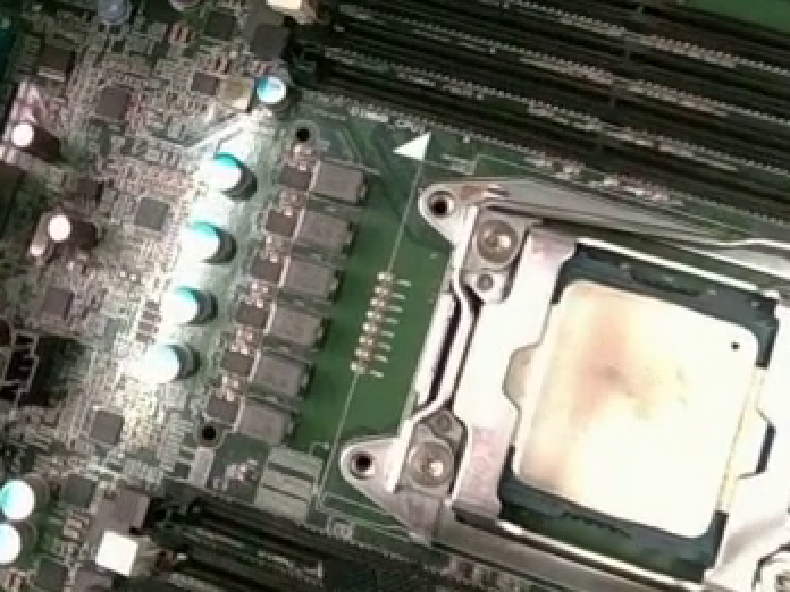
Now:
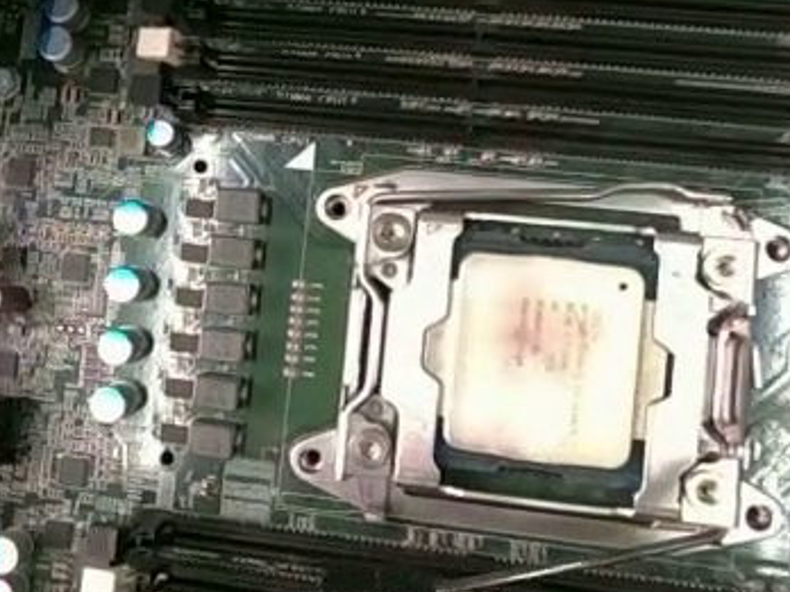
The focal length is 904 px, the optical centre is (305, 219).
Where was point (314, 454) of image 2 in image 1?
[365, 459]
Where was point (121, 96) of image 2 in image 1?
[234, 45]
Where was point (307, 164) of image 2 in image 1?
[417, 153]
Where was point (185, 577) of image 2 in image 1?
[204, 562]
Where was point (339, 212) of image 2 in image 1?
[441, 209]
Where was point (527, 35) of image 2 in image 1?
[677, 63]
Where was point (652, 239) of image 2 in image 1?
[774, 303]
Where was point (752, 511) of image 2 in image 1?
out of view
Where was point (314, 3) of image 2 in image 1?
out of view
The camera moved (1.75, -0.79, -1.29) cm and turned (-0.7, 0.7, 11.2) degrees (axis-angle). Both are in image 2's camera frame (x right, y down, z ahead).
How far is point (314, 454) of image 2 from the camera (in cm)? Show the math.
In image 1: (365, 459)
Lens distortion: small
Without the rotation = (365, 459) rotated by (0.7, -0.7, -11.2) degrees = (398, 432)
Parallax in x = 398 - 314 = 84 px
Pixels from centre = 398 - 305 = 93 px
Depth = (focal length * move right - pixels from centre * move ahead) / parallax = (904 * 1.75 - 93 * (-1.29)) / 84 = (1582 - (-119.97)) / 84 = 1701.97 / 84 = 20.3 cm
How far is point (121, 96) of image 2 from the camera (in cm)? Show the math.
In image 1: (234, 45)
Lens distortion: small
Without the rotation = (234, 45) rotated by (0.7, -0.7, -11.2) degrees = (189, 52)
Parallax in x = 189 - 121 = 68 px
Pixels from centre = 189 - 305 = -116 px
Depth = (focal length * move right - pixels from centre * move ahead) / parallax = (904 * 1.75 - (-116) * (-1.29)) / 68 = (1582 - 149.64) / 68 = 1432.36 / 68 = 21.1 cm
